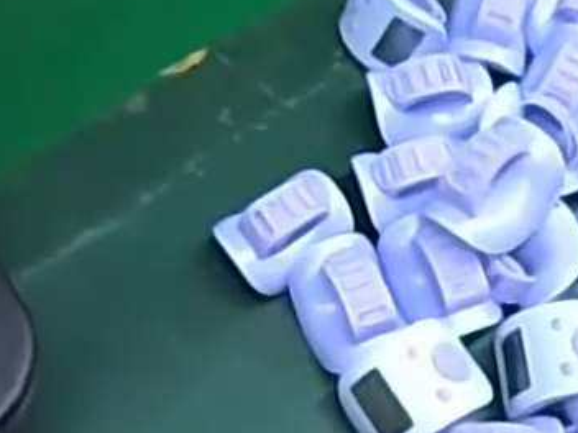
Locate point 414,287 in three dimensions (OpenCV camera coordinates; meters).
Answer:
(0.040, 0.023, 0.378)

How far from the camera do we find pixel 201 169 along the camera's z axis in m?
0.404

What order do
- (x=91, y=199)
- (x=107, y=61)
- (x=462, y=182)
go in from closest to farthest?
(x=462, y=182)
(x=91, y=199)
(x=107, y=61)

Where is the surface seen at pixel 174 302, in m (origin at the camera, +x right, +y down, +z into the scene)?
(-0.037, 0.028, 0.382)

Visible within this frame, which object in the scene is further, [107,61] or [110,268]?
[107,61]

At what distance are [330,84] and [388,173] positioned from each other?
55 mm

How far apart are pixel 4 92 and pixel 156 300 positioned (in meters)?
0.444

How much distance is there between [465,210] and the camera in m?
0.353

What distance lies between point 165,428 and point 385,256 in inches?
3.54

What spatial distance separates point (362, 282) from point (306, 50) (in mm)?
108

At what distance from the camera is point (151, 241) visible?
0.389 meters

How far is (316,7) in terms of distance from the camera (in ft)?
1.426

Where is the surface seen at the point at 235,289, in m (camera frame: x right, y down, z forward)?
(-0.017, 0.024, 0.382)

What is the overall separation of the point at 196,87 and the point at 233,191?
44 mm

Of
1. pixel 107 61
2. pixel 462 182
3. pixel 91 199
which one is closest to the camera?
pixel 462 182

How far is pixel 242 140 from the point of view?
0.410 meters

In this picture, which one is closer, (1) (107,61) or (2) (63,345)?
(2) (63,345)

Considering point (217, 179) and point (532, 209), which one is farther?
point (217, 179)

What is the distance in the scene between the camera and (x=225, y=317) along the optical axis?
38.1 cm

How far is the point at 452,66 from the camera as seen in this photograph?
15.61 inches

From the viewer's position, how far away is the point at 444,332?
0.360 metres

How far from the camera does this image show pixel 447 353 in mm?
352

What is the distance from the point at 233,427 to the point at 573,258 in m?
0.118
